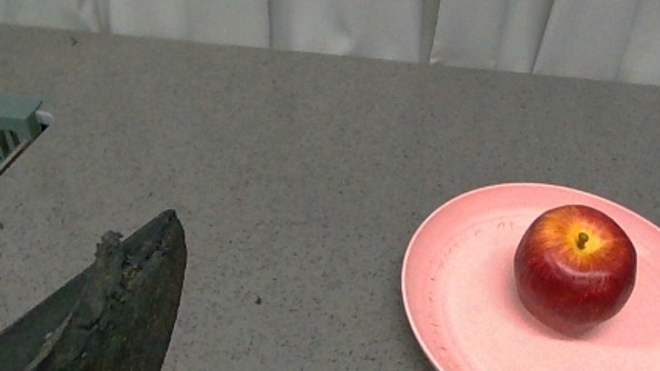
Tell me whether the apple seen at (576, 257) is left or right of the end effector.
Right.
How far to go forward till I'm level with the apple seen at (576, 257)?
About 8.6 inches.
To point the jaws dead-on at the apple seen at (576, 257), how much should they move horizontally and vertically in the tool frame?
Right 4.6 inches, then down 8.1 inches.
